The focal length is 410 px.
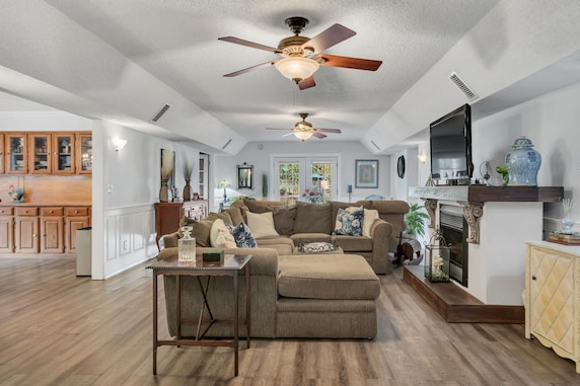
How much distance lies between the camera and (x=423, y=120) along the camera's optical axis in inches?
228

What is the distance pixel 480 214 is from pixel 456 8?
5.93 feet

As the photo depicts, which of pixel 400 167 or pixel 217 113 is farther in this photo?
pixel 400 167

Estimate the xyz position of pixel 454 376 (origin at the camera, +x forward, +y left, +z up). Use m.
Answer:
(2.61, -1.06, -1.18)

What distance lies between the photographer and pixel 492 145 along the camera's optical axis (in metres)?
4.82

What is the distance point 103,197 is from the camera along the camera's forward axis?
5.46 m

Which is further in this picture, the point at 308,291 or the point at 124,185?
the point at 124,185

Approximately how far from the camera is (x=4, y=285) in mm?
5134

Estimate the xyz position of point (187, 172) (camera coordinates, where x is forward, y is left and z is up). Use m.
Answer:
(8.77, 2.18, 0.43)

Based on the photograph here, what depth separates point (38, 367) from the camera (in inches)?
110

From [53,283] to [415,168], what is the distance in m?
7.26

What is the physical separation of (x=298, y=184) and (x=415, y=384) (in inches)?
347

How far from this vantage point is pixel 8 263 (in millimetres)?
6472

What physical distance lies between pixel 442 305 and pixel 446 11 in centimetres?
255

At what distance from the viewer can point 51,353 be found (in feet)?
9.95

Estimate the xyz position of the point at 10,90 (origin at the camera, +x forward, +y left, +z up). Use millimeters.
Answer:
(3745, 2510, 920)

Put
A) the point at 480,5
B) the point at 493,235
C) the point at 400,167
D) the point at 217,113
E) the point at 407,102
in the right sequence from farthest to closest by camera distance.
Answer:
the point at 400,167
the point at 217,113
the point at 407,102
the point at 493,235
the point at 480,5

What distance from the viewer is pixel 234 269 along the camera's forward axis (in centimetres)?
270

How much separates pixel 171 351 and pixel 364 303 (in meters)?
1.52

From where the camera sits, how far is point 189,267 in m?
2.68

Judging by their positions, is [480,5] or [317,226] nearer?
[480,5]

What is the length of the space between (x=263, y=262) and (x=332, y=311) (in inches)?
26.6

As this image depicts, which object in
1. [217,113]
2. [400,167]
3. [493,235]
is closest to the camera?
[493,235]
